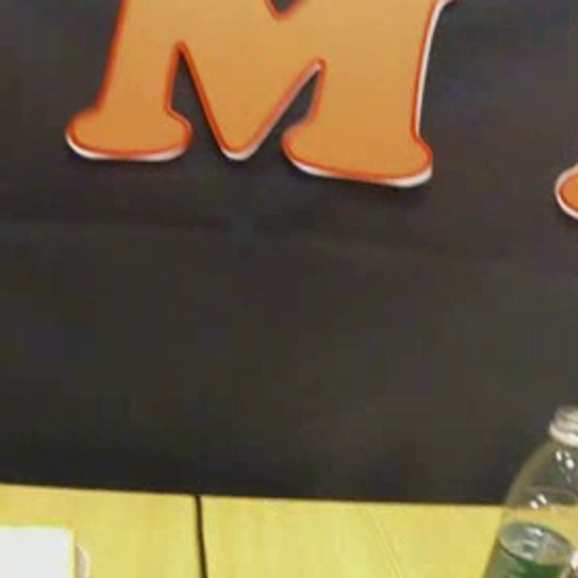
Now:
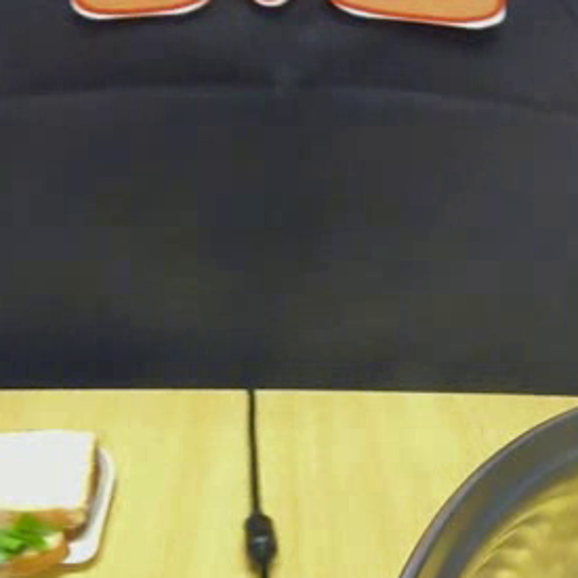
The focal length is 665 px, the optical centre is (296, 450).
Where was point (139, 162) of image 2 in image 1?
[112, 290]
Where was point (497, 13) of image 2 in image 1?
[424, 171]
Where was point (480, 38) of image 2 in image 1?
[408, 193]
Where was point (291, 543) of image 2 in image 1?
out of view
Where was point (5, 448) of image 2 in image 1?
[0, 540]
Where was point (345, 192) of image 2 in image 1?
[284, 327]
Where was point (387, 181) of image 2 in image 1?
[320, 319]
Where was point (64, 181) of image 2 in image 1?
[44, 299]
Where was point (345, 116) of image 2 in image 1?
[290, 263]
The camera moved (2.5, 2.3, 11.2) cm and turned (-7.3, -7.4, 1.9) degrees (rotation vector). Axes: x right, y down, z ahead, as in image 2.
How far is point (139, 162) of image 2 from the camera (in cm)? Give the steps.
Same point in image 1: (112, 290)
Lens distortion: too large to triangulate
Estimated depth ≈ 51.9 cm
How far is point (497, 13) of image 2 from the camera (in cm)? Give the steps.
Same point in image 1: (424, 171)
Lens distortion: too large to triangulate
Estimated depth ≈ 42.1 cm
